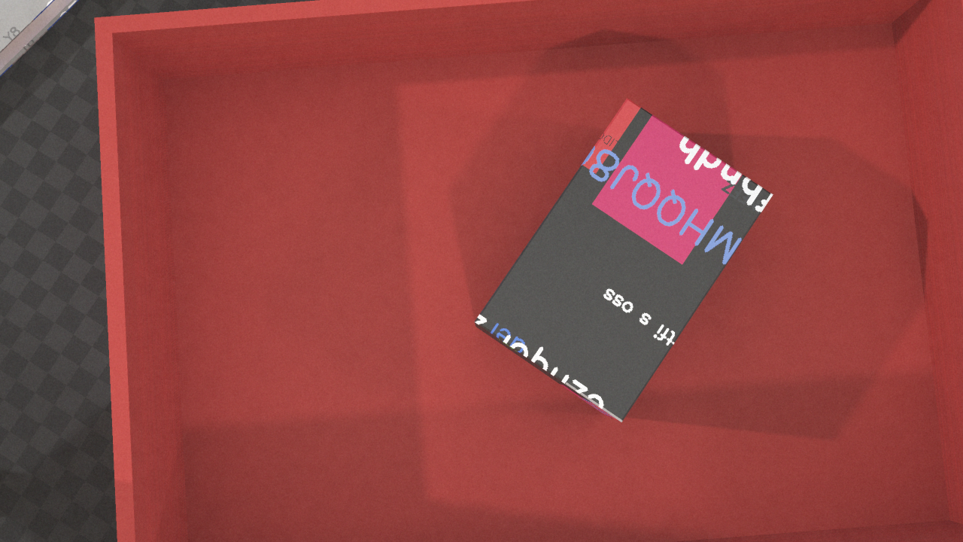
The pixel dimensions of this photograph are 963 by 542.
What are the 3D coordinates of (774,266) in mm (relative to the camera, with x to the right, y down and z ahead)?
(144, -2, 500)

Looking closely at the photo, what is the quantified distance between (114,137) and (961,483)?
1.351 ft

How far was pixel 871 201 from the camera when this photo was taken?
50.3cm

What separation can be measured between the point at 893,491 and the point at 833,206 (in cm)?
14.0

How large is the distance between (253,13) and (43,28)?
0.477 feet

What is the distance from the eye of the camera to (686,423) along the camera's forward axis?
0.494 metres

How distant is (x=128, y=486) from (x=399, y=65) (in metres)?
0.236

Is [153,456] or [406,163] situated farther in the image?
[406,163]

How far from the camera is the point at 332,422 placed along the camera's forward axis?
1.623 feet

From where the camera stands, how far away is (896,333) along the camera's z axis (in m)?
0.497

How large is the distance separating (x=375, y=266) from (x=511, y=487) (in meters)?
0.126

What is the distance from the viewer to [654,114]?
50.8 centimetres

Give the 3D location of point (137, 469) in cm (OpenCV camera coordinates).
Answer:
(-14.5, 8.3, 42.9)

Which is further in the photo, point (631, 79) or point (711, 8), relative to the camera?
point (631, 79)

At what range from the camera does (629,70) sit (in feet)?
1.672

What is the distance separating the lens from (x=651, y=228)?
44.0 cm

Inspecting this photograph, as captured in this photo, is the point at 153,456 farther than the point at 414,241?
No

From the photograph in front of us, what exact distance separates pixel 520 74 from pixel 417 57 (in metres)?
0.052

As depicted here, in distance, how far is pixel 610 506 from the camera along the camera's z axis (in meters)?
0.490

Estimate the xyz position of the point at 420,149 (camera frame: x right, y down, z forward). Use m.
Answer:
(-0.030, -0.060, 0.507)

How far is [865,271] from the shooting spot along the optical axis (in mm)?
500
